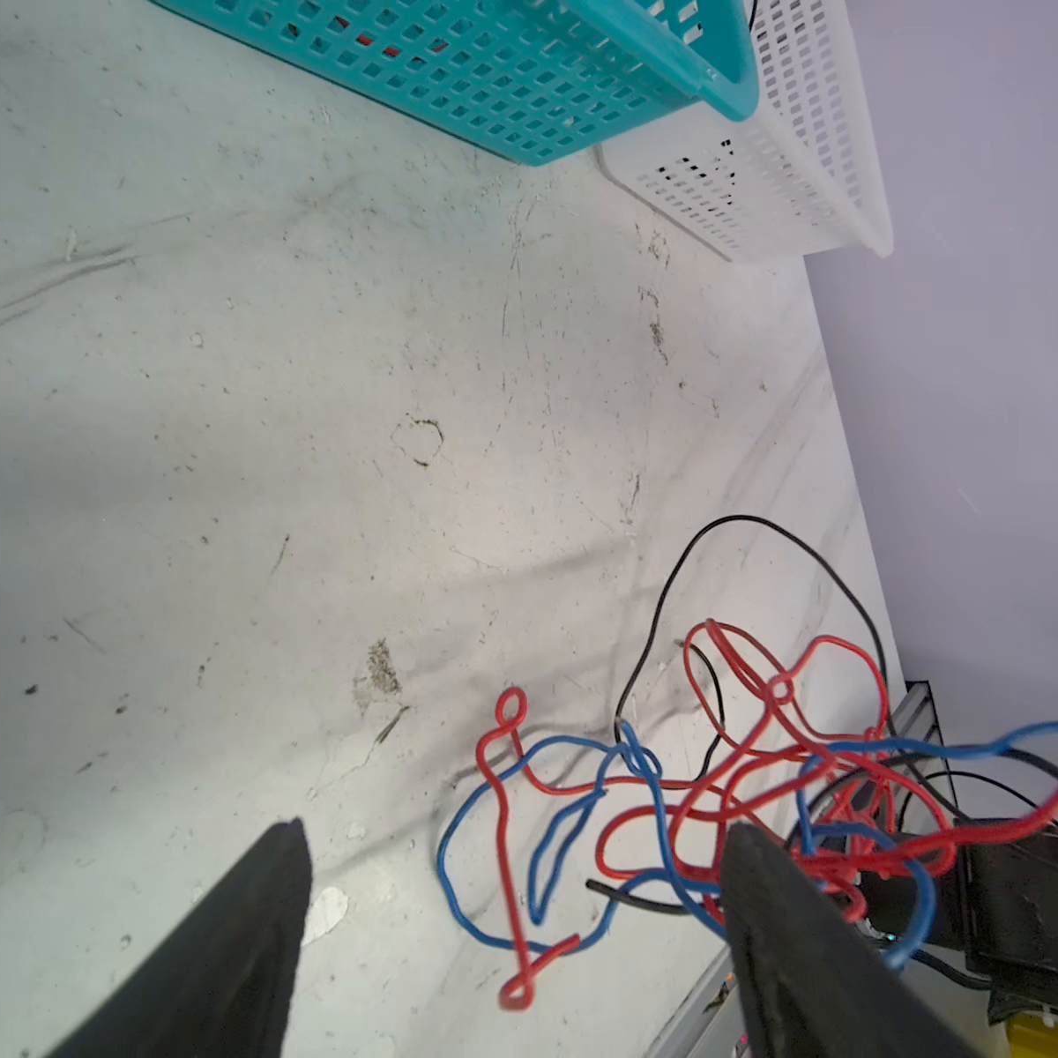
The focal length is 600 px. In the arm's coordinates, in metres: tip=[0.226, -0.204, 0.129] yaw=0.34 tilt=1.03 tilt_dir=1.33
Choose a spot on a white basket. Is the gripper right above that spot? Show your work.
White basket: pixel (769, 185)
Where the gripper would land: (252, 811)
Gap right in the image: about 0.232 m
Gap up in the image: about 0.314 m
Image right, in the arm's axes = (cos(yaw), sin(yaw)) = (cos(0.34), sin(0.34)) = (0.943, 0.333)
Image up, in the arm's axes = (-sin(yaw), cos(yaw)) = (-0.333, 0.943)
Move = gap right * image right + gap up * image up = 0.232 * (0.943, 0.333) + 0.314 * (-0.333, 0.943) = (0.114, 0.373) m
Target = tip + move = (0.226, -0.204) + (0.114, 0.373) = (0.340, 0.169) m
Length of the move = sqrt(0.114^2 + 0.373^2) = 0.390 m
Lined up (within 0.02 m)? 0.390 >= 0.02, so no
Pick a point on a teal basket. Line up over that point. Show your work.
Teal basket: pixel (533, 78)
Where the gripper would land: (252, 811)
Gap right in the image: about 0.049 m
Gap up in the image: about 0.246 m
Image right, in the arm's axes = (cos(yaw), sin(yaw)) = (cos(0.34), sin(0.34)) = (0.943, 0.333)
Image up, in the arm's axes = (-sin(yaw), cos(yaw)) = (-0.333, 0.943)
Move = gap right * image right + gap up * image up = 0.049 * (0.943, 0.333) + 0.246 * (-0.333, 0.943) = (-0.036, 0.248) m
Target = tip + move = (0.226, -0.204) + (-0.036, 0.248) = (0.190, 0.044) m
Length of the move = sqrt((-0.036)^2 + 0.248^2) = 0.251 m
Lined up already (within 0.02 m)? 0.251 >= 0.02, so no
